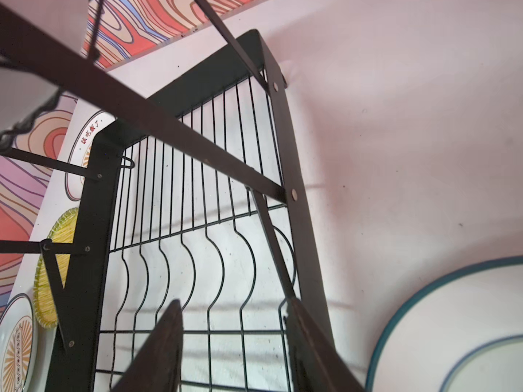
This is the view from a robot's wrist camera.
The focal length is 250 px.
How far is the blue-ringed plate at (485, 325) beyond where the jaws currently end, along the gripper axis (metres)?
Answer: roughly 0.027 metres
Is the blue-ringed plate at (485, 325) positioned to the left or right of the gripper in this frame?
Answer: right
